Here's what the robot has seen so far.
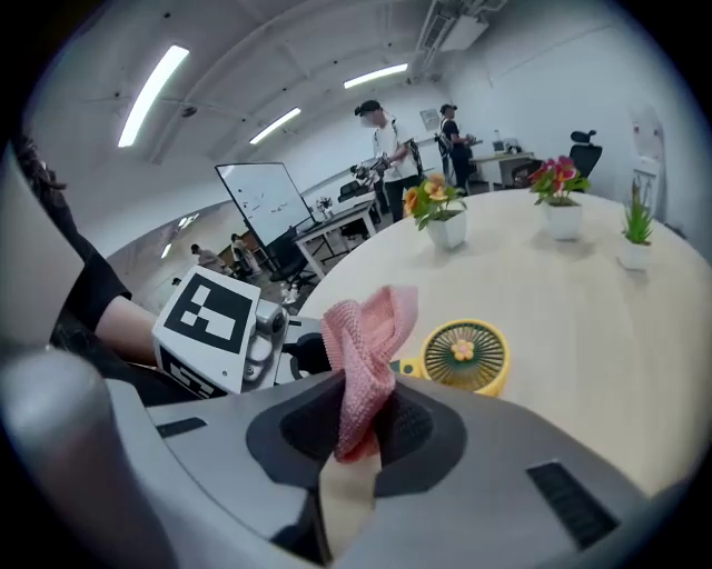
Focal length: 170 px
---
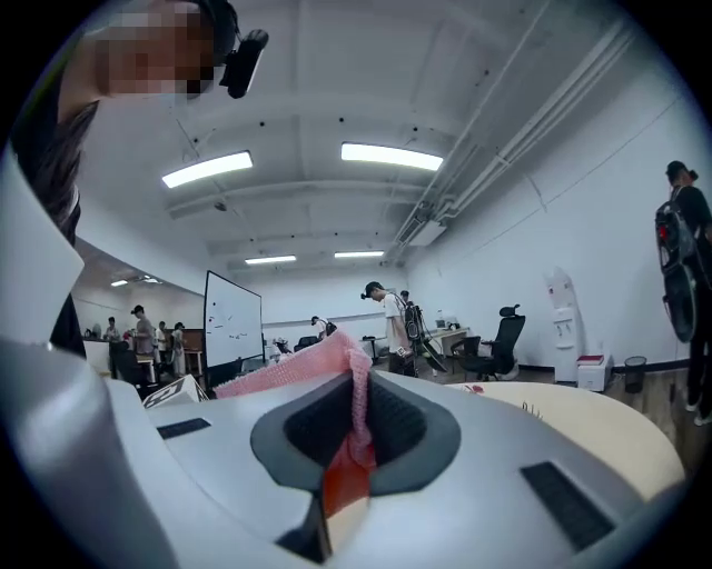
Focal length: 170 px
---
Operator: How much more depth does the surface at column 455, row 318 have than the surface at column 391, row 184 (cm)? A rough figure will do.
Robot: 64
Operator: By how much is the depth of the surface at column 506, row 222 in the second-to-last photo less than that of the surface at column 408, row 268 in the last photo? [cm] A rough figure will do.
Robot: 537
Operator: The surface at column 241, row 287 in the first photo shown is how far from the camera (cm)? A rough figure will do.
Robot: 13
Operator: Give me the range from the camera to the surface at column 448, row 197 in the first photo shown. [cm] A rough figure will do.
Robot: 27
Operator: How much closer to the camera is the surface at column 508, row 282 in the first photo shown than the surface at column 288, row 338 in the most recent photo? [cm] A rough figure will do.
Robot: 454
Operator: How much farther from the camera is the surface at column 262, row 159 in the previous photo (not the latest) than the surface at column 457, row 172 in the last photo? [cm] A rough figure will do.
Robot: 149
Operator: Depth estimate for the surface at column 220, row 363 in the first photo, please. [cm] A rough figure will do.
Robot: 8
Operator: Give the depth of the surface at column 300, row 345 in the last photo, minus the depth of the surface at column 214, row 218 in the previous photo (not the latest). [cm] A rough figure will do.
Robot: -120
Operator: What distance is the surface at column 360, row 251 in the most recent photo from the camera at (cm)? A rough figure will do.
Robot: 419
